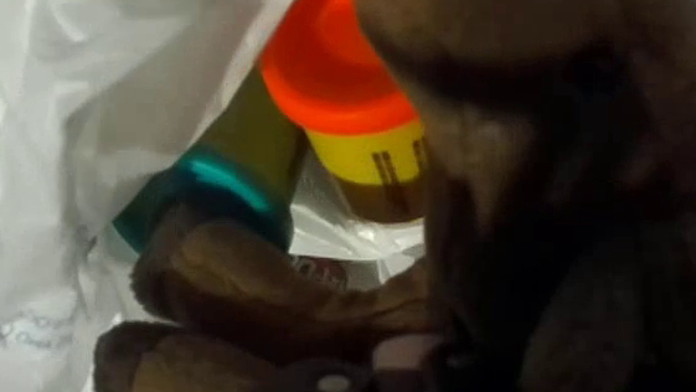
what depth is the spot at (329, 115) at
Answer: ~7.8 in
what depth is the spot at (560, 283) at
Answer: ~4.6 in
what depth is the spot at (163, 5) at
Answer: ~7.8 in
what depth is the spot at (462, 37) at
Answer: ~4.3 in
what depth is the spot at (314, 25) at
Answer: ~8.0 in
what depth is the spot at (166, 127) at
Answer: ~8.4 in
